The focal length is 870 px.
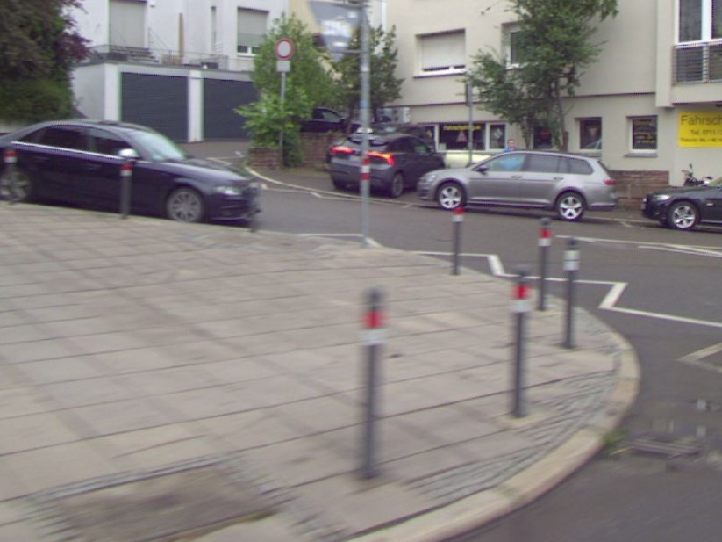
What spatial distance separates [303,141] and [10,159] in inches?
566

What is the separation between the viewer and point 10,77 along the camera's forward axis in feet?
91.6

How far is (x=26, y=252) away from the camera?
9.53 meters

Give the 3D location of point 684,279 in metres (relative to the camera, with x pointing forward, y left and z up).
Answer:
(10.37, -3.87, -0.10)

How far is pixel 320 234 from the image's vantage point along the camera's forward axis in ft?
43.3

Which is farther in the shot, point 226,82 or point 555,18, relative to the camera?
point 226,82

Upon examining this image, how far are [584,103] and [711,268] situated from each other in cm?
1409

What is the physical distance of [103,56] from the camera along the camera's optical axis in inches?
1282

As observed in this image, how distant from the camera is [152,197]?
1341 centimetres

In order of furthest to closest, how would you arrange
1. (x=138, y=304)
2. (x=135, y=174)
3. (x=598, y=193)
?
1. (x=598, y=193)
2. (x=135, y=174)
3. (x=138, y=304)

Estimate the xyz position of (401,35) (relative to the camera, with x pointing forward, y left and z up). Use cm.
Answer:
(2988, -142, 791)

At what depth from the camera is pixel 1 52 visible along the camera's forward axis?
2565cm

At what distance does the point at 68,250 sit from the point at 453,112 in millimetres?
20405

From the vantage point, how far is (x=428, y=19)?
28832 mm

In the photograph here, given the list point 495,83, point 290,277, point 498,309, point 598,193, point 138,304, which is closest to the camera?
point 138,304

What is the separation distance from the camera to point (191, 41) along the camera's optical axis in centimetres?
3832

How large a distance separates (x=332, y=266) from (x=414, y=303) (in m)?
1.77

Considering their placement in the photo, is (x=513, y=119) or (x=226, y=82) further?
(x=226, y=82)

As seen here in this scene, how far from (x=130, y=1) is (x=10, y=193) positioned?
25.6 metres

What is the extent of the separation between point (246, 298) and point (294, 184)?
1466 cm

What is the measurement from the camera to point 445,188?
62.8ft

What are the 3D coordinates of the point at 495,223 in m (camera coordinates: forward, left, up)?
(15.60, -2.42, 0.82)

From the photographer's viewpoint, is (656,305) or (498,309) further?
(656,305)
